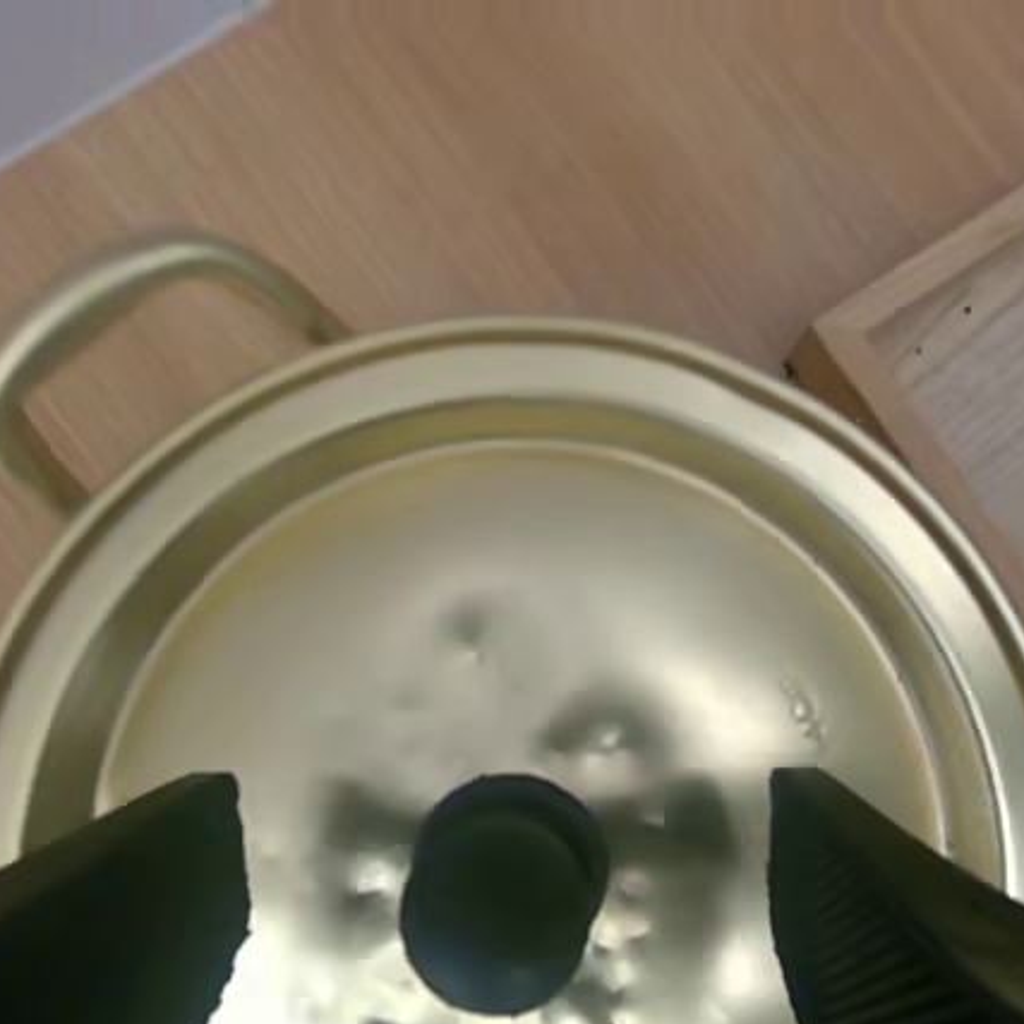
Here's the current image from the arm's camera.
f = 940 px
**Question:** The black knob: how wide, in cm?
**Answer:** 2 cm

**Question:** Say the depth of the black knob. I need it in cm.
**Answer:** 11 cm

**Question:** depth from camera for the lid
I need it in cm.
**Answer:** 15 cm

**Question:** Kindly provide the distance between the black knob located at (504,893) and the lid located at (612,576). I need it in cm.
**Answer:** 5 cm

